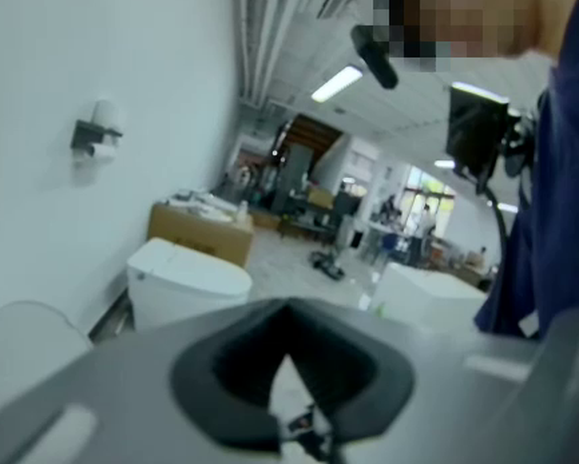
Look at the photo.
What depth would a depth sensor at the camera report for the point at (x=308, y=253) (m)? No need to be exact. Depth: 3.5 m.
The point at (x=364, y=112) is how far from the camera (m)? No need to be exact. About 3.1 m.
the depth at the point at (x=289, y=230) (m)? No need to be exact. It's 4.1 m away.
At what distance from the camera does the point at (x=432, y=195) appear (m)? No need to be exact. About 4.1 m.
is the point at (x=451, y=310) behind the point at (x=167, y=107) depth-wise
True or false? True
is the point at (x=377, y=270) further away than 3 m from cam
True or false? True
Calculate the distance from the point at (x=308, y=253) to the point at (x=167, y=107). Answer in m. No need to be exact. The distance is about 3.0 m.
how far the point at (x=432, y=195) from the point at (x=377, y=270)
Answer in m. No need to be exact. Approximately 2.3 m.
